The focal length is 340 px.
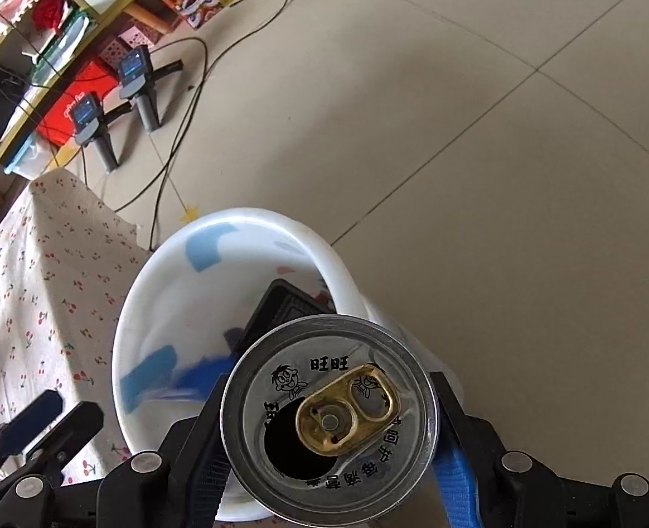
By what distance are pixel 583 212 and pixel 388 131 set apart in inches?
13.28

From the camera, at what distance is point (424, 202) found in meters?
0.577

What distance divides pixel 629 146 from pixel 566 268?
9.55 inches

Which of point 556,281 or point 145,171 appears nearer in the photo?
point 556,281

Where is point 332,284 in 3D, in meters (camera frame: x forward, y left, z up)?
(0.223, -0.004, -0.012)

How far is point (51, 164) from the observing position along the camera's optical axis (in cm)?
109.9

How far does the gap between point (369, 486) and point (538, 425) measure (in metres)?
0.455

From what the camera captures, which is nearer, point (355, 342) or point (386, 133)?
point (355, 342)

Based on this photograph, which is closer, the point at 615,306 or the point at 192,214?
the point at 615,306

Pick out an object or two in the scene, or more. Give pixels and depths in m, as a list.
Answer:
- red drink can [332,420]: 0.085 m

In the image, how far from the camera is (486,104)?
58.6cm

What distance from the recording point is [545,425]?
0.422 meters

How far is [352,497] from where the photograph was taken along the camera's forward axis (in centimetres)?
8.2

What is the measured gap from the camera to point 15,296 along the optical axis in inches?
14.12

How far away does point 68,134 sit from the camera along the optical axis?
1.080 metres

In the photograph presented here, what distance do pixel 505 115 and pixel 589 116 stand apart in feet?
0.477

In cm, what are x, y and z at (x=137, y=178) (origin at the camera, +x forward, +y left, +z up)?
(86.9, 44.6, 20.5)

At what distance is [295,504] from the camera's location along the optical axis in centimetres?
8.1
